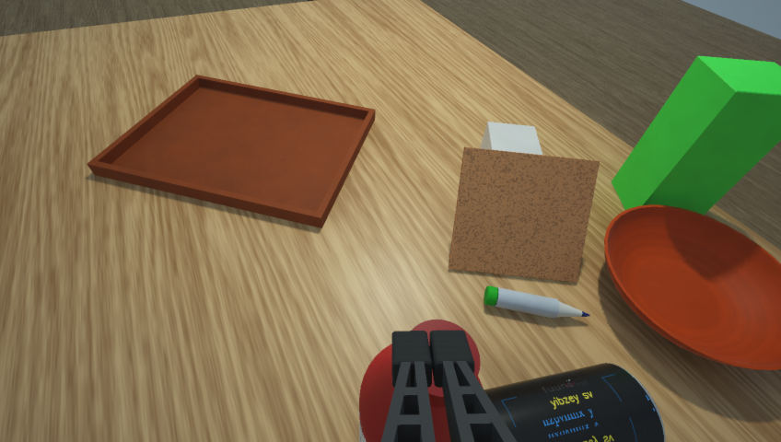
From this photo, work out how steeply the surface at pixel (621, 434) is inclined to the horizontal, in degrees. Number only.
27

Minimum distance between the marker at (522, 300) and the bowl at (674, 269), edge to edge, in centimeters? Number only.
3.2

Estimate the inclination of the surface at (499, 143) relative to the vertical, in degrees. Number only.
90

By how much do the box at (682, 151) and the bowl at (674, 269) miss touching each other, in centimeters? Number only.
1.4

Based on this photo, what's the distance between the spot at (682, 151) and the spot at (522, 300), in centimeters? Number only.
22.5

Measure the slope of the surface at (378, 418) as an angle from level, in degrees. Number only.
63

